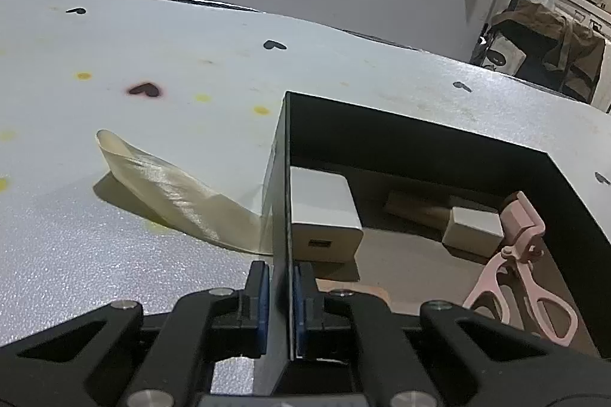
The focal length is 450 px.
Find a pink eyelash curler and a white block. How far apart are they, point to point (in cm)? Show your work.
Pink eyelash curler: pixel (522, 224), depth ≈ 26.3 cm
White block: pixel (327, 230), depth ≈ 23.3 cm
Difference in the image plane ≈ 13.5 cm
Depth difference = 26.3 - 23.3 = 3.0 cm
Distance = √(difference in the image plane² + depth difference²) = √(13.5² + 3.0²) = 13.8 cm
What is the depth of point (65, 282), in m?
0.197
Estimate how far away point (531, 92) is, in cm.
63.2
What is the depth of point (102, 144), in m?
0.248
